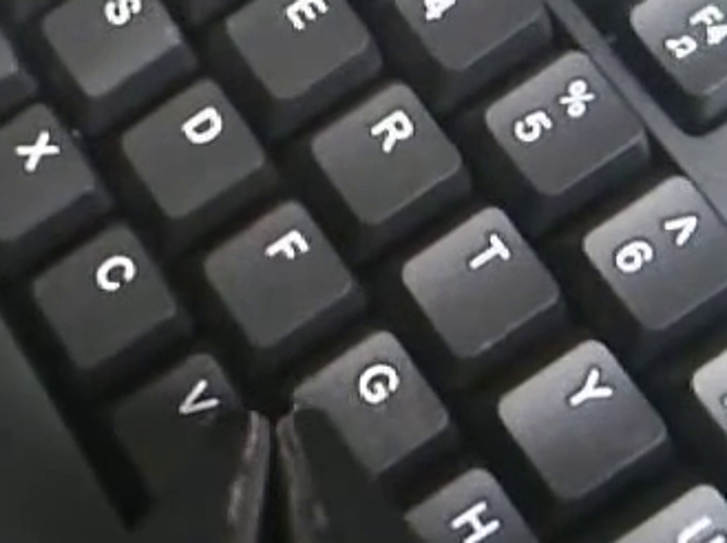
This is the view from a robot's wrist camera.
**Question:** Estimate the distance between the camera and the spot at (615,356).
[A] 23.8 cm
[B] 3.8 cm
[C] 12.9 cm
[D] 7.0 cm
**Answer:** [C]

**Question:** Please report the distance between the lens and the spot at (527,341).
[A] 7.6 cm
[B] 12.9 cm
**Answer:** [B]

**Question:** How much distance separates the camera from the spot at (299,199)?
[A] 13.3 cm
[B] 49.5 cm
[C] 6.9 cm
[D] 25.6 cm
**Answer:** [A]

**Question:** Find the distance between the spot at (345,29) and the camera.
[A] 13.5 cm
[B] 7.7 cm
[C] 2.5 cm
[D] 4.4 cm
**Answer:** [A]

